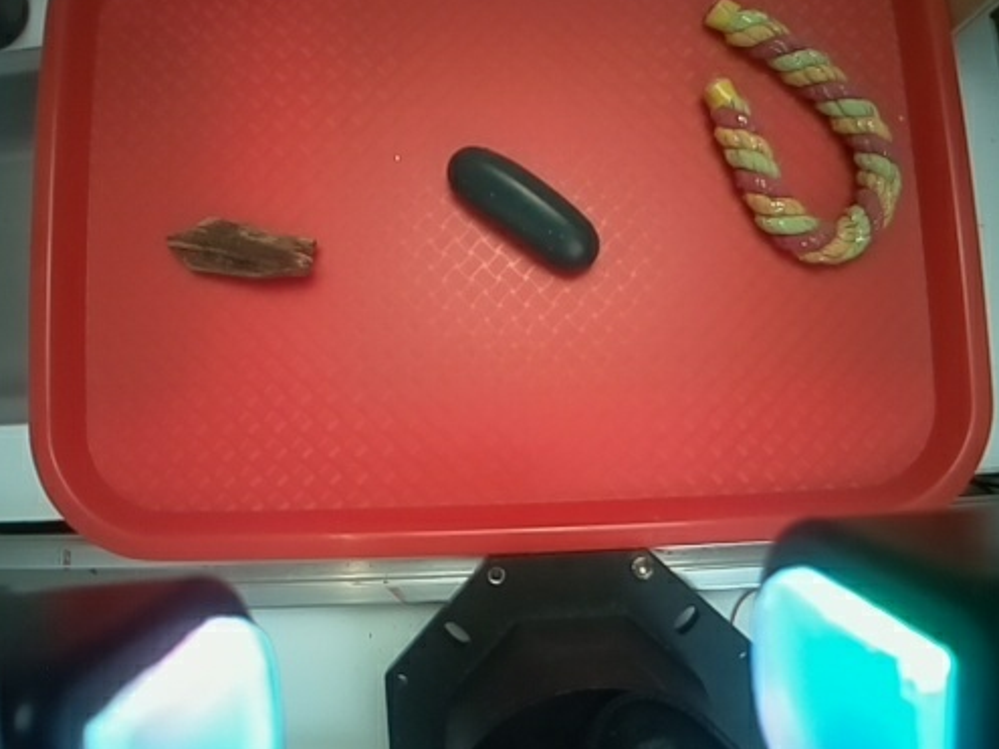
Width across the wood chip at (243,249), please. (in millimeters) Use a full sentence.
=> The width across the wood chip at (243,249) works out to 22 mm.
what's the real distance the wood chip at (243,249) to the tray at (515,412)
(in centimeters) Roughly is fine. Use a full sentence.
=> The tray at (515,412) lies at a distance from the wood chip at (243,249) of about 13 cm.
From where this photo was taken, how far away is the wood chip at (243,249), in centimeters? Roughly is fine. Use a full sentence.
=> The z-distance from the camera to the wood chip at (243,249) is 28 cm.
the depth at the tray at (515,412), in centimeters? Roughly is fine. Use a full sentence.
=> The camera sees the tray at (515,412) at a depth of 29 cm.
